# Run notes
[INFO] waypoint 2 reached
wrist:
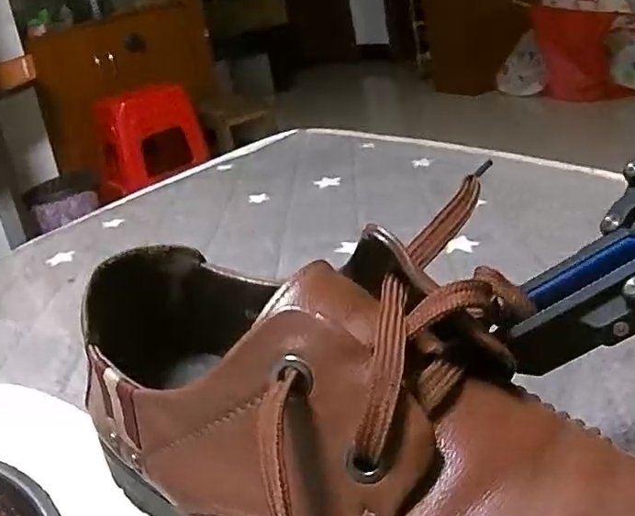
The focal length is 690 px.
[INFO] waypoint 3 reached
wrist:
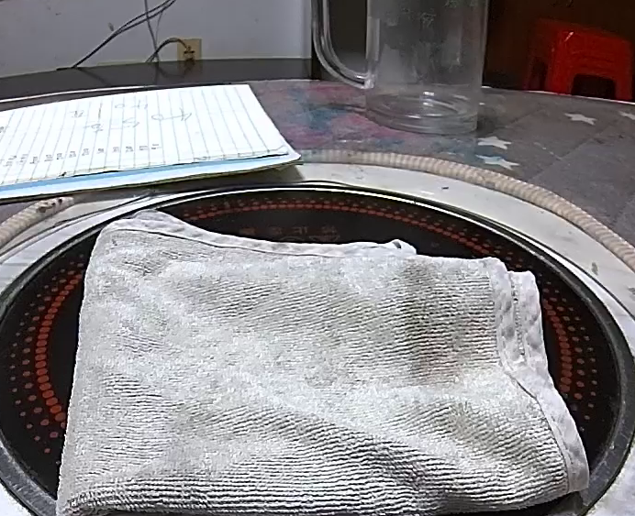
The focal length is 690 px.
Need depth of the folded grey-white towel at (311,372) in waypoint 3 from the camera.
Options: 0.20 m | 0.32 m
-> 0.20 m
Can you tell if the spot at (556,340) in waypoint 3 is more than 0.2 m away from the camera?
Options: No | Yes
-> Yes
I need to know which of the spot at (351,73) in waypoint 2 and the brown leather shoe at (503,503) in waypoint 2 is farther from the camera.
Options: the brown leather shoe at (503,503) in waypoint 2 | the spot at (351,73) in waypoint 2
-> the spot at (351,73) in waypoint 2
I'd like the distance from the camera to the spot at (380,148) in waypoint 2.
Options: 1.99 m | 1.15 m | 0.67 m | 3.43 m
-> 0.67 m
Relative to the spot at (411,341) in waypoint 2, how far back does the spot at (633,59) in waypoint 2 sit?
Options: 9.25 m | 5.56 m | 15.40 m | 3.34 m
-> 3.34 m
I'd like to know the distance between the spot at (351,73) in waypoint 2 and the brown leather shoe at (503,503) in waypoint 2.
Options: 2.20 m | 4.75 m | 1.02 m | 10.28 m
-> 4.75 m
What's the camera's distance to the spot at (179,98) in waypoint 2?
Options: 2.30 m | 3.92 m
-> 2.30 m
